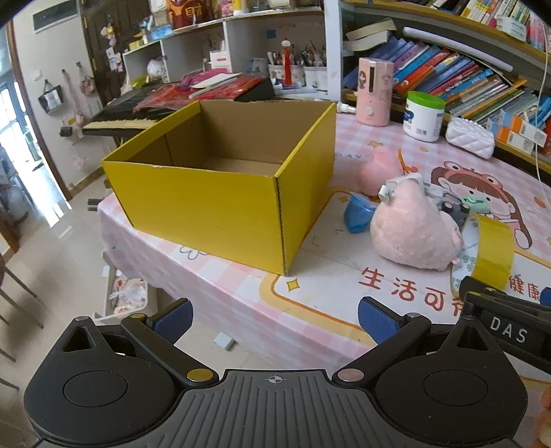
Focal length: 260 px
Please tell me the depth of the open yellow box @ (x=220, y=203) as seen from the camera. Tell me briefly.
From the viewpoint of this photo, the open yellow box @ (x=220, y=203) is 0.218 m away.
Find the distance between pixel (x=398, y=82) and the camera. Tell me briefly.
Along the camera's viewing axis, pixel (x=398, y=82) is 0.551 m out.
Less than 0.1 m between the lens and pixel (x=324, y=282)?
no
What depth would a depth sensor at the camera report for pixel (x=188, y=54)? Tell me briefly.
From the viewpoint of this photo, pixel (x=188, y=54) is 0.941 m away.
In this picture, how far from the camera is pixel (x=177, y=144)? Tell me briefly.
Pixel (x=177, y=144) lies at roughly 0.371 m from the camera.
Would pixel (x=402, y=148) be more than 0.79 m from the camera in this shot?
no
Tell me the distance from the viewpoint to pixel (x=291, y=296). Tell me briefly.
The depth of pixel (x=291, y=296) is 0.245 m.
